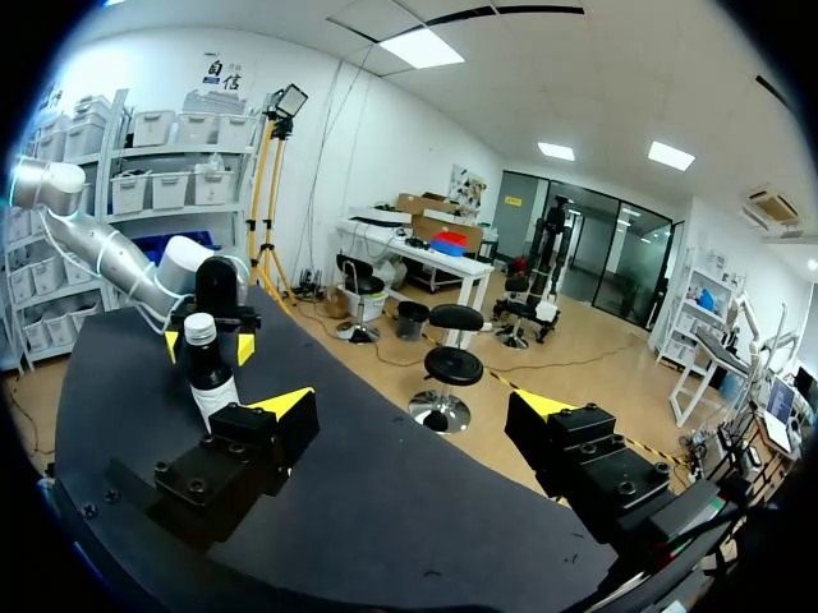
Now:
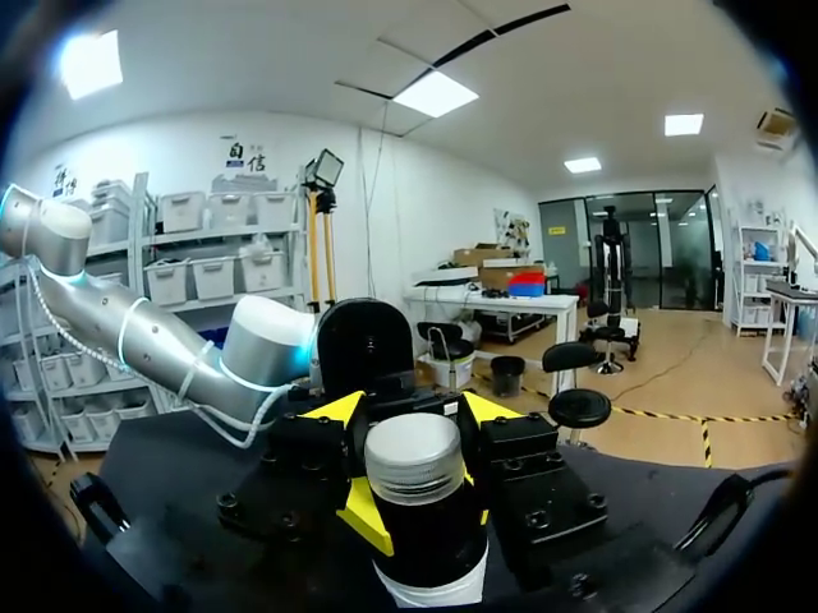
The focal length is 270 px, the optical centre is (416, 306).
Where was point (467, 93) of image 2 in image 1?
[454, 56]
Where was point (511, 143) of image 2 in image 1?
[489, 110]
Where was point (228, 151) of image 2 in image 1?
[207, 68]
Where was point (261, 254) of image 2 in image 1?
[213, 173]
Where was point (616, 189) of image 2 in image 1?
[585, 184]
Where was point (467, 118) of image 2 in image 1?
[449, 76]
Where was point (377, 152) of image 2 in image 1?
[348, 89]
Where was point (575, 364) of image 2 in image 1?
[458, 327]
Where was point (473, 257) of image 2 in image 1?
[415, 204]
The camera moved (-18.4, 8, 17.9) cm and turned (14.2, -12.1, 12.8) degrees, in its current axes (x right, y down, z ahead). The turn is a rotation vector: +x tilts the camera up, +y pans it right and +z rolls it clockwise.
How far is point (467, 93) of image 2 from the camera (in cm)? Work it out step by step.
Match in image 1: (454, 56)
Lens distortion: too large to triangulate
Depth by eye ~ 175.8 cm
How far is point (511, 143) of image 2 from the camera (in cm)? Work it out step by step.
Match in image 1: (489, 110)
Lens distortion: too large to triangulate
Depth by eye ~ 280.9 cm
